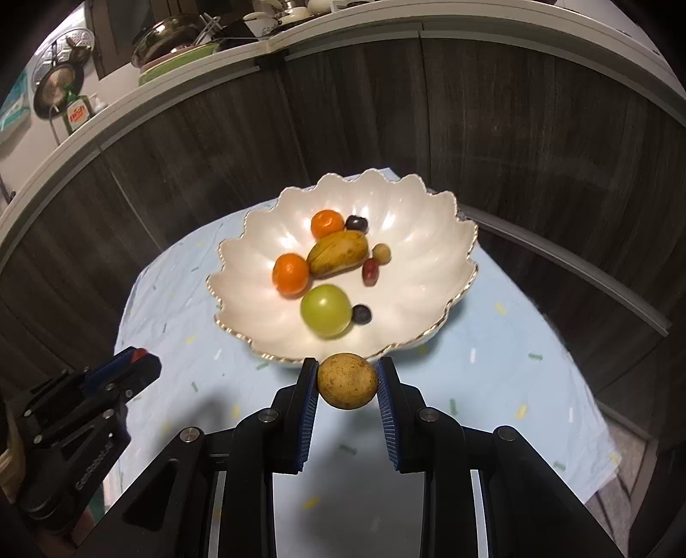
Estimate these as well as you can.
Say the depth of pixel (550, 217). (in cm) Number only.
32.1
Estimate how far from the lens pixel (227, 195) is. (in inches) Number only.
21.6
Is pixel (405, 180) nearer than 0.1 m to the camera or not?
no
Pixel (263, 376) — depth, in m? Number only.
0.249
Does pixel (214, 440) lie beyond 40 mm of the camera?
yes
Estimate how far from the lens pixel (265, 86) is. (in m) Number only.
0.461
